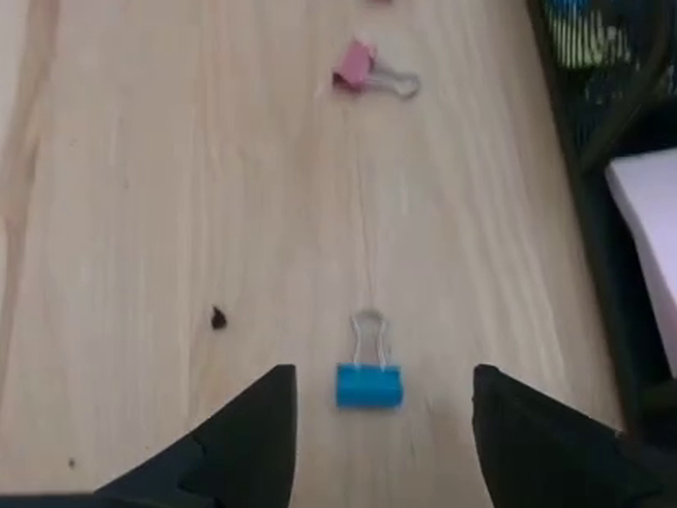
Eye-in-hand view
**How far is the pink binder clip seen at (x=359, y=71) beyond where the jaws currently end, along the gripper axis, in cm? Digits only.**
8

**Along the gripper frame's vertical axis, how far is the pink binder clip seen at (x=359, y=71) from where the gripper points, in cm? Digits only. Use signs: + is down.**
-6

